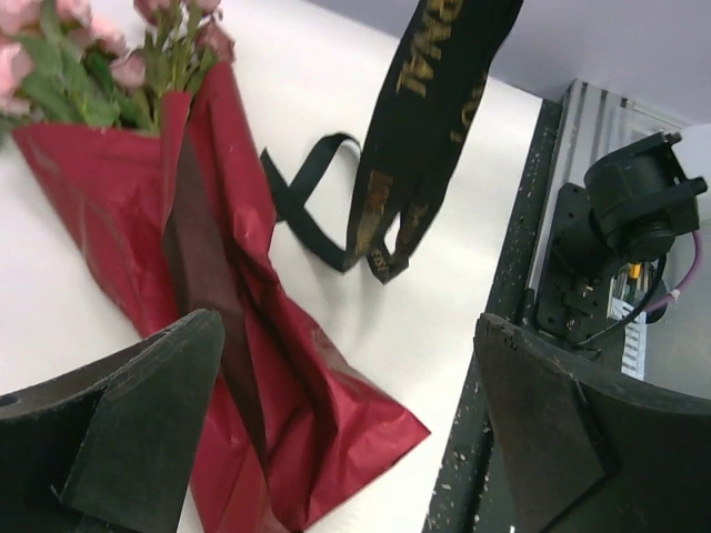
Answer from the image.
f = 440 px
Query: How far does the black ribbon at (429,132) sit from the gripper fingertips?
Result: 13.3 cm
